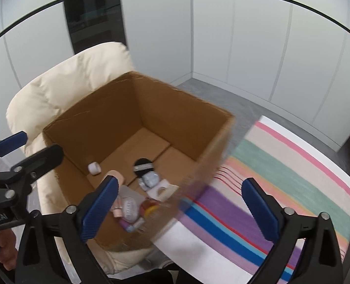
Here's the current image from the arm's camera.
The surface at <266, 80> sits 104 cm from the camera.
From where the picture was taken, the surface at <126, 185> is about 38 cm away.
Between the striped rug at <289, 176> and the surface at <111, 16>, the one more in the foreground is the striped rug at <289, 176>.
